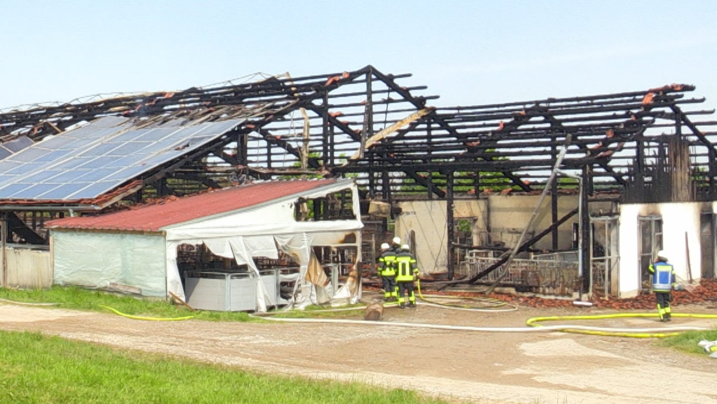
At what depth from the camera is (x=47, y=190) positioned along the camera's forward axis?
27.3m

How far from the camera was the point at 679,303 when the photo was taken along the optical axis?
25549mm

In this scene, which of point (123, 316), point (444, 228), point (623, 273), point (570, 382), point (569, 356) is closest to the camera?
point (570, 382)

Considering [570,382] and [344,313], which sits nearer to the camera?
[570,382]

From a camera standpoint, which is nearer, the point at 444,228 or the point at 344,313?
the point at 344,313

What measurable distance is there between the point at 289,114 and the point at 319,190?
707cm

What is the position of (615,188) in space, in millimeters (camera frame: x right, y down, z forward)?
(8558, -437, 31637)

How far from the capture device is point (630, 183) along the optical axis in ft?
88.3

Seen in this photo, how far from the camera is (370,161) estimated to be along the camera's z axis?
33564 millimetres

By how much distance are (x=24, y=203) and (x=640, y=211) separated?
17.6 meters

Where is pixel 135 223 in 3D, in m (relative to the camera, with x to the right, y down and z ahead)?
(-5.46, 0.53, 22.82)

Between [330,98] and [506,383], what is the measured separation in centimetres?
2017

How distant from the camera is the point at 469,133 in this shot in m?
33.4

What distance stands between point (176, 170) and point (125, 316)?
8.66m

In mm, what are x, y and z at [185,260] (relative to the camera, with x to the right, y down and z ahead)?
(-5043, 1718, 27248)

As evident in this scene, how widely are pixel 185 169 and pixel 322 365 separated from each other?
1524 centimetres

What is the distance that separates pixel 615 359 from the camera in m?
16.1

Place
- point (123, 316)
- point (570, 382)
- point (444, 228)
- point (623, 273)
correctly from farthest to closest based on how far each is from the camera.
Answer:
point (444, 228)
point (623, 273)
point (123, 316)
point (570, 382)

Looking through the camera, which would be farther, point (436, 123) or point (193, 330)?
point (436, 123)

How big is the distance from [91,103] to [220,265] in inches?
657

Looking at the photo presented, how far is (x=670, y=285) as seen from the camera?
21.1m

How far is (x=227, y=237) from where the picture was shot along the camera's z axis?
74.2 feet

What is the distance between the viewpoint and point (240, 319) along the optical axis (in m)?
20.9
